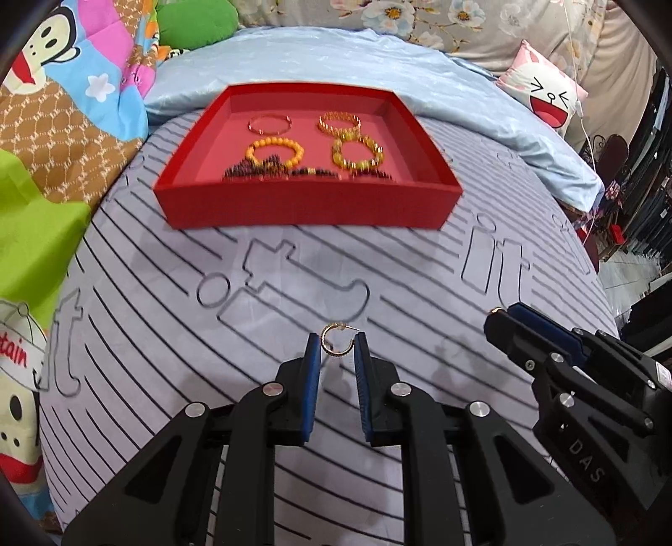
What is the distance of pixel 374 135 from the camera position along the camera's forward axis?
30.4 cm

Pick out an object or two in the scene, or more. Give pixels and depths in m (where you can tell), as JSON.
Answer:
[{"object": "light blue quilt", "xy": [336, 55], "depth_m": 0.456}, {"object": "red tray", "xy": [309, 210], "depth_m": 0.190}, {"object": "gold hoop earring", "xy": [335, 339]}, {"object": "orange bead bracelet", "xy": [275, 152]}, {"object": "white cat-face pillow", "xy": [546, 95]}]

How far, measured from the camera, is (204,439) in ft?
0.188

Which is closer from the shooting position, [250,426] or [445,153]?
[250,426]

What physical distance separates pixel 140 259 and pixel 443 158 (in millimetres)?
278

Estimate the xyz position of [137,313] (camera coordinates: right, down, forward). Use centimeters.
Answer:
(-14.7, 3.0, 14.8)

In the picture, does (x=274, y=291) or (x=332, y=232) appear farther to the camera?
(x=332, y=232)

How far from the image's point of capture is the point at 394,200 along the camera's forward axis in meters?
0.188

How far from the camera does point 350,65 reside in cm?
40.8

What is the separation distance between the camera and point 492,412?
61 mm

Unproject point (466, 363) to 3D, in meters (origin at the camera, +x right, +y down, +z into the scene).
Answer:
(0.095, 0.065, 0.162)

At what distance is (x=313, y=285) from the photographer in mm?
180

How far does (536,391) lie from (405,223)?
6.59 inches

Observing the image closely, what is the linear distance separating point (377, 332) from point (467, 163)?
0.282m

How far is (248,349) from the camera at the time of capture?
0.151 m

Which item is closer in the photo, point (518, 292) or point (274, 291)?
point (274, 291)

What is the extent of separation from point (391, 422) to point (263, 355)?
4.06 inches

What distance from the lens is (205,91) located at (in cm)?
29.1
